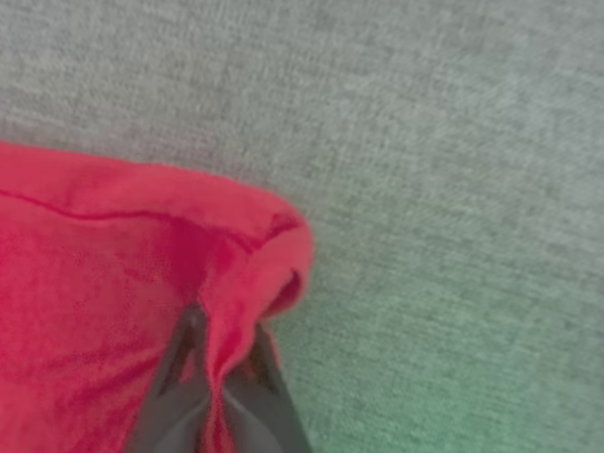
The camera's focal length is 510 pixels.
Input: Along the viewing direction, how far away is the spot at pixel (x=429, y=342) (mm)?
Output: Looks like 103 millimeters.
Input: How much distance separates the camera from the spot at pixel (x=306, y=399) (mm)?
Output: Close to 100 millimeters.
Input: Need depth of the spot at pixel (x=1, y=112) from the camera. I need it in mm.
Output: It's 90 millimeters away.
